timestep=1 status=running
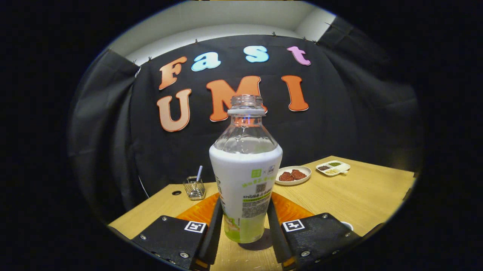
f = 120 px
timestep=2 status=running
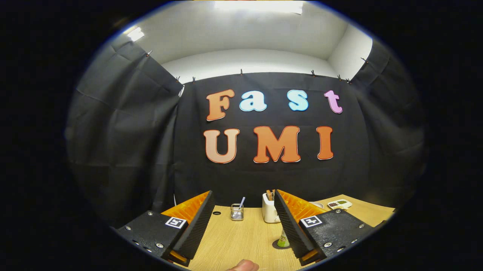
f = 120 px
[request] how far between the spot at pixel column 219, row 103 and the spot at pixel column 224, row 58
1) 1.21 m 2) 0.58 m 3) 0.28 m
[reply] 1) 1.21 m
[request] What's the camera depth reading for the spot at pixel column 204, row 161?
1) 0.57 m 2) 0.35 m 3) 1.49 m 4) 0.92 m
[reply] 4) 0.92 m
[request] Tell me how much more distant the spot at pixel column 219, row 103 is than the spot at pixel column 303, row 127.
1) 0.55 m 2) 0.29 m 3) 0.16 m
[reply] 3) 0.16 m
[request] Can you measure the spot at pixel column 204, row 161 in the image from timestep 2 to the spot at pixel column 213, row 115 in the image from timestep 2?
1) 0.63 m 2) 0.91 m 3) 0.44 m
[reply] 3) 0.44 m
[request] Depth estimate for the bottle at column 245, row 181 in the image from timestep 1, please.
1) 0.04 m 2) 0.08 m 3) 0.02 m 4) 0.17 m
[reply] 2) 0.08 m
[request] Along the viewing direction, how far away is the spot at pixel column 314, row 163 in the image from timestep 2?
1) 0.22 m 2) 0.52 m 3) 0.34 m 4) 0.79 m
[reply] 4) 0.79 m
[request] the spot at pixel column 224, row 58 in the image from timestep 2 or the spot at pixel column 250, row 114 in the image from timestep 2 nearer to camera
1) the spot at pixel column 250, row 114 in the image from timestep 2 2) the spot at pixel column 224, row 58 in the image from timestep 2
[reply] 1) the spot at pixel column 250, row 114 in the image from timestep 2
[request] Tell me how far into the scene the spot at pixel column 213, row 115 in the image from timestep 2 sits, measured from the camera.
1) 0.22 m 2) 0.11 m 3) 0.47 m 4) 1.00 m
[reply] 4) 1.00 m
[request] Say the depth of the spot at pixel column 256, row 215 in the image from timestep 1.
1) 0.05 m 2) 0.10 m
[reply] 2) 0.10 m
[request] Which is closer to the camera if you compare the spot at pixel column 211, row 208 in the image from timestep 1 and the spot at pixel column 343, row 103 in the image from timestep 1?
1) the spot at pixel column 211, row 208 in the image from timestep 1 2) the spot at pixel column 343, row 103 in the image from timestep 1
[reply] 1) the spot at pixel column 211, row 208 in the image from timestep 1
